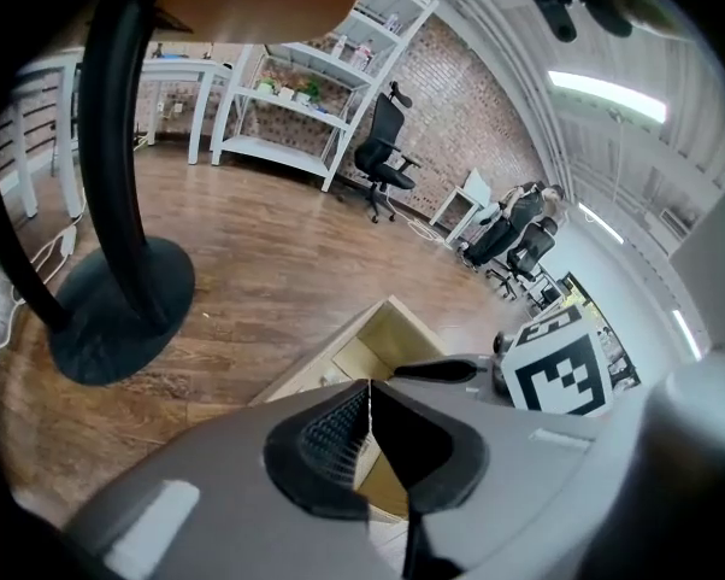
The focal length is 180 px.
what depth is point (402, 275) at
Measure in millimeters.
Close to 1123 millimeters.
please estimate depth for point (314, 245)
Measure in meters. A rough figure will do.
0.90 meters.
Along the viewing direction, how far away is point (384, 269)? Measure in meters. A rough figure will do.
The depth is 1.07 meters.
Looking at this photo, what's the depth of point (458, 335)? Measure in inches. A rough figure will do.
38 inches from the camera.
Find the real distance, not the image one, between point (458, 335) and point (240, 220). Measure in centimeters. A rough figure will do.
approx 133 centimeters
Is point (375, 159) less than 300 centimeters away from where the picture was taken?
Yes.
